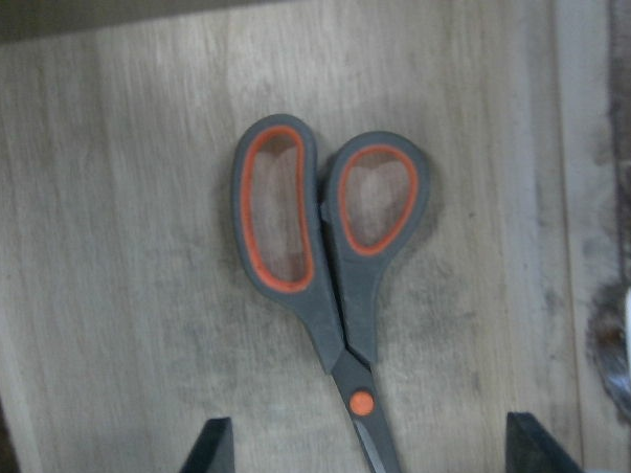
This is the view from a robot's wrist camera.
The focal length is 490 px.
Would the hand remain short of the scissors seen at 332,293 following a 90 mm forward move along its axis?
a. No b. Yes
a
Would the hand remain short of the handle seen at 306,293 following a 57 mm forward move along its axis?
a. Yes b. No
b
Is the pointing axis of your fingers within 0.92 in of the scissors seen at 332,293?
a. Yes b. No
b
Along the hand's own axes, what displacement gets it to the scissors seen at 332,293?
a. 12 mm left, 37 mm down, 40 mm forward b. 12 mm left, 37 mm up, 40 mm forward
b
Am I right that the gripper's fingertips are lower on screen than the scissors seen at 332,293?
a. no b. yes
b
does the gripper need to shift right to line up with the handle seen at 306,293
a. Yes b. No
b
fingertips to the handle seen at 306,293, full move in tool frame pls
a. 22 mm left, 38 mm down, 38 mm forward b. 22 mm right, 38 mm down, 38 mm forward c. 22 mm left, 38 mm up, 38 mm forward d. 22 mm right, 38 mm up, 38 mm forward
c
